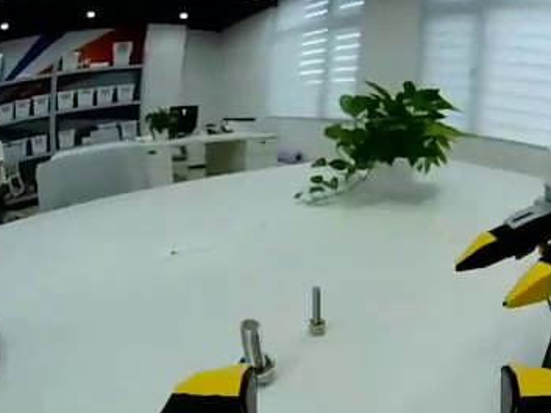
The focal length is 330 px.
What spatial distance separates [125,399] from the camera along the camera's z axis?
10.40 inches

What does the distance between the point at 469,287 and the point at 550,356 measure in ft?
0.622

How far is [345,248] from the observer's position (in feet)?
2.009

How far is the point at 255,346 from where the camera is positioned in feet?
0.933

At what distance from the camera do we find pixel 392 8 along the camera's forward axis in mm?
2468

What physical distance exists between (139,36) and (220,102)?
1.710m

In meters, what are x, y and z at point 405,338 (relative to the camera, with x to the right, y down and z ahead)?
(0.146, 0.157, 0.344)

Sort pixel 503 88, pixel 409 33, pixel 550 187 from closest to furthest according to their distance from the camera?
pixel 550 187, pixel 503 88, pixel 409 33

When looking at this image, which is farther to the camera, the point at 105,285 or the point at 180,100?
the point at 180,100

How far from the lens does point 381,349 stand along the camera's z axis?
0.331 m

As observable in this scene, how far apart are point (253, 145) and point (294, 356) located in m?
2.598

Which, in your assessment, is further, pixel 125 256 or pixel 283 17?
pixel 283 17

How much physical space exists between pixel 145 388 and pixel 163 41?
4799mm

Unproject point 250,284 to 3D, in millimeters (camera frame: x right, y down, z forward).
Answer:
(-41, 116, 491)

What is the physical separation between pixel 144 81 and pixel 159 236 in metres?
4.084

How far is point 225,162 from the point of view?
2760 millimetres

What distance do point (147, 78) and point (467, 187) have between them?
420.0 centimetres

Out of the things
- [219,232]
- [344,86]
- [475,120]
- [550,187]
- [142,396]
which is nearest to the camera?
[550,187]

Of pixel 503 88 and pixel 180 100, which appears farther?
pixel 180 100

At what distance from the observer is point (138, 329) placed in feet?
1.234

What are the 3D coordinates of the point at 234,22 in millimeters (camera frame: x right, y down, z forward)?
(-811, -2860, 4640)

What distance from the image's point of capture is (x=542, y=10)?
56.63 inches

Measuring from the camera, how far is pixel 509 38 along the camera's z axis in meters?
1.696
